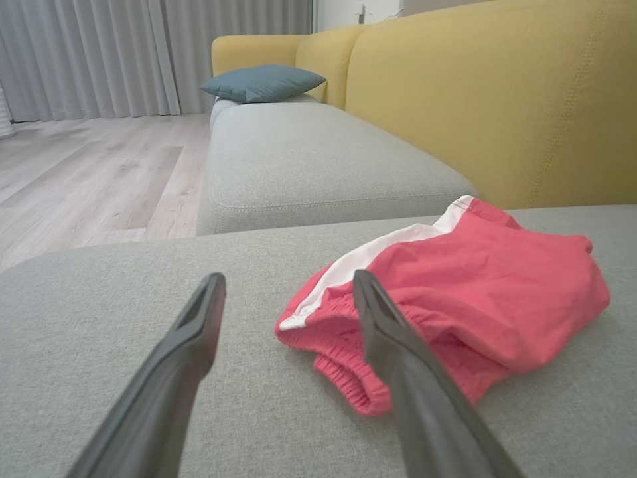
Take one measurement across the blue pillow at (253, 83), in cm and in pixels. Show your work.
True span ≈ 65.4 cm
Edges: (201, 86), (325, 80)
Apparent span = √((325 − 201)² + (86 − 80)²) = 124 px
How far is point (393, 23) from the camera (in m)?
1.102
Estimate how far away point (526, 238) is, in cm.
29.8
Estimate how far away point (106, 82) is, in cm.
315.4
